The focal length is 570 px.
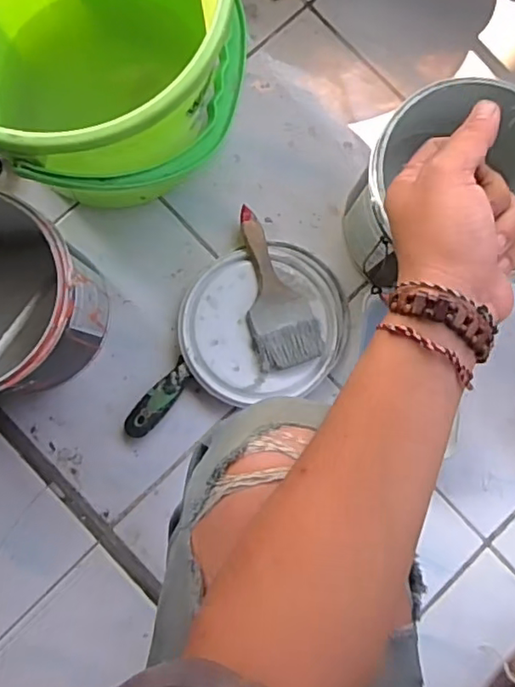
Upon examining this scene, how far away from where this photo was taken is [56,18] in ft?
2.051

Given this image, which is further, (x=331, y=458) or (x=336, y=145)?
(x=336, y=145)

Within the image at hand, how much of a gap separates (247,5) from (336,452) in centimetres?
62.9

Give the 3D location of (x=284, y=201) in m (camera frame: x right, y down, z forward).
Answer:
(0.032, -0.169, 0.672)

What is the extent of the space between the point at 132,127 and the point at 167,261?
0.245 metres

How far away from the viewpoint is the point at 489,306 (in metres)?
0.276

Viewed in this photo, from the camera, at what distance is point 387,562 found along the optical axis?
0.903ft

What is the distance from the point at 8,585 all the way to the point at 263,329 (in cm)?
38.0

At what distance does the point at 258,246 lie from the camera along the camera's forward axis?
2.062 feet

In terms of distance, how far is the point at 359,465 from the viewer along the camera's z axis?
0.272 meters

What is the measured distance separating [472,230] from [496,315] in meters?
0.044

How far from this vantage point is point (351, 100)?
68.0 cm

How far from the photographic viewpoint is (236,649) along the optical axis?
26.9cm

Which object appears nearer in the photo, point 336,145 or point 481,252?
point 481,252

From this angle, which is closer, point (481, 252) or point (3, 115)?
point (481, 252)

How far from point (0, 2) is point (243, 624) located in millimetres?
610

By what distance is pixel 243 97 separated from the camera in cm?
67.5

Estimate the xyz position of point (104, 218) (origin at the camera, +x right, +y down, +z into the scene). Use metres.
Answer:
(-0.180, -0.149, 0.669)

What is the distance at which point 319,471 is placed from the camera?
10.98 inches

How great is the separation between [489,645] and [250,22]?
2.524 ft

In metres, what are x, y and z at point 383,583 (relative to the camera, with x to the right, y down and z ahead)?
(0.058, 0.110, 0.275)
